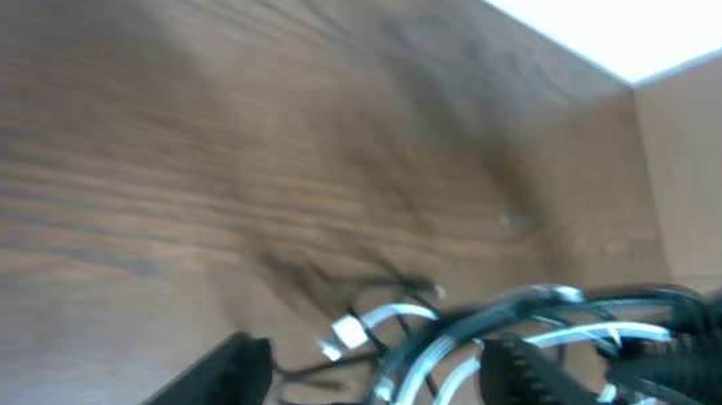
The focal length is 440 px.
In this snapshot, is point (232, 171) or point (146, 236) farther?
point (232, 171)

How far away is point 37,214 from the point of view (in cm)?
24.7

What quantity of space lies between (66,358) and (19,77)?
16.1 centimetres

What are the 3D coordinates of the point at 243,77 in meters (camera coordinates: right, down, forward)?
(-0.091, -0.097, 0.342)

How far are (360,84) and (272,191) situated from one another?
0.482 feet

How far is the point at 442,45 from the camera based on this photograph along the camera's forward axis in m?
0.512

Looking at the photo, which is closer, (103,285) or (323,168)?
(103,285)

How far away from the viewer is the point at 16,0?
0.858 feet

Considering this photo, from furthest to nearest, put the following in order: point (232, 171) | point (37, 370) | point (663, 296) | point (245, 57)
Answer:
1. point (245, 57)
2. point (232, 171)
3. point (37, 370)
4. point (663, 296)

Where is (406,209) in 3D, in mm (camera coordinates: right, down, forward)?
(44, 6, 425)

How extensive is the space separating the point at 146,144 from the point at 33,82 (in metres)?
0.067

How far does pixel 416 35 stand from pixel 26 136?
0.375 meters

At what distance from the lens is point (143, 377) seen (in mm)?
263

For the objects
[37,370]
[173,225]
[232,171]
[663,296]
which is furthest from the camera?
[232,171]

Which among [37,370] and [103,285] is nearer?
[37,370]

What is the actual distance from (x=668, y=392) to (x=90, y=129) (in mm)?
340

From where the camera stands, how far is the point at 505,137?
1.839 feet

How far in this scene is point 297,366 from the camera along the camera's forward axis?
1.064 feet

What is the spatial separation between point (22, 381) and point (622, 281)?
768mm

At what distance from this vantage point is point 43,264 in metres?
0.245

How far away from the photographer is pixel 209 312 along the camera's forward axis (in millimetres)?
293

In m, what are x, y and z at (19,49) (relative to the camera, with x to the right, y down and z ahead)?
(-0.197, -0.089, 0.258)

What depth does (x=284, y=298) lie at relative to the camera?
1.079ft
